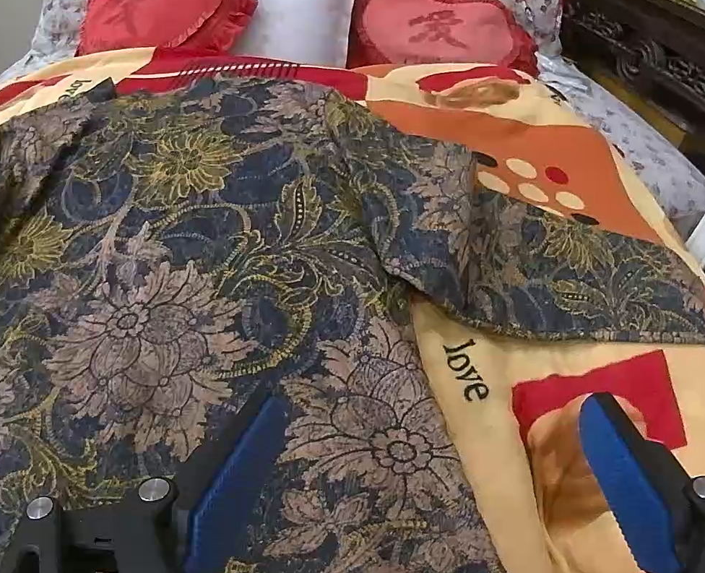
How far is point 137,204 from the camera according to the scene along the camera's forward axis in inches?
12.96

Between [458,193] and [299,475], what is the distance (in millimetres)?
233

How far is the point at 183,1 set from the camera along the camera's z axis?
0.641 metres

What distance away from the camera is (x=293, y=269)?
30.5cm

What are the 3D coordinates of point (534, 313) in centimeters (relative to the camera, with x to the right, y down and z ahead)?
(14.5, 2.3, 33.5)

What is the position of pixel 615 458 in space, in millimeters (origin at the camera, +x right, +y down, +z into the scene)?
(55, 38, 79)

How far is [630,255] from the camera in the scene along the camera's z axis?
1.169 feet

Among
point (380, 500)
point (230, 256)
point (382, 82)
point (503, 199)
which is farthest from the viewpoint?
point (382, 82)

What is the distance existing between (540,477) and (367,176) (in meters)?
0.254

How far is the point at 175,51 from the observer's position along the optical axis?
21.27 inches

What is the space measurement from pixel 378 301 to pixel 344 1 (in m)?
0.775

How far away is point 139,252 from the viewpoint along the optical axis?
304mm

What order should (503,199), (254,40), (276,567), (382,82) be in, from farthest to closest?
(254,40) > (382,82) > (503,199) > (276,567)

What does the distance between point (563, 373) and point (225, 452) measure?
292mm

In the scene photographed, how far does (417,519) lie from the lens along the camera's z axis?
207 mm

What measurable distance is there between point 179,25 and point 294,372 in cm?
69.9

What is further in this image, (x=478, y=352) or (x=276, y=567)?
(x=478, y=352)

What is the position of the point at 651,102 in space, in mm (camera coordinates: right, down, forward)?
(748, -480, 880)

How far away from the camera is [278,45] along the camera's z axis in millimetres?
740

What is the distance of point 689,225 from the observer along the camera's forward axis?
58.3 cm

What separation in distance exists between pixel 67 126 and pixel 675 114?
120.2 cm

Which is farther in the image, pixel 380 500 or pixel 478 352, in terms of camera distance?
pixel 478 352
